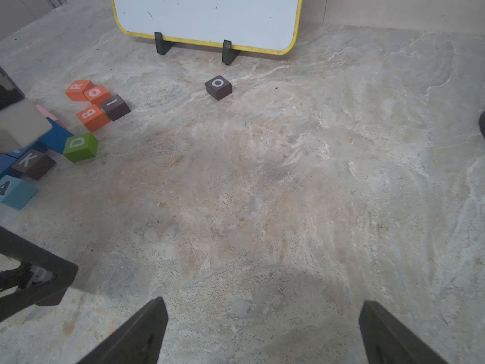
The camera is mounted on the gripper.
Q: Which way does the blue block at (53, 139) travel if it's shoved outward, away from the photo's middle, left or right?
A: left
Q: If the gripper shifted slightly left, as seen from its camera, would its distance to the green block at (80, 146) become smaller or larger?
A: smaller
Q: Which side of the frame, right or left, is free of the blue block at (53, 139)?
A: right
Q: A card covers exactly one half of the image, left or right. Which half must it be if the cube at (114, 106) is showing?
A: right
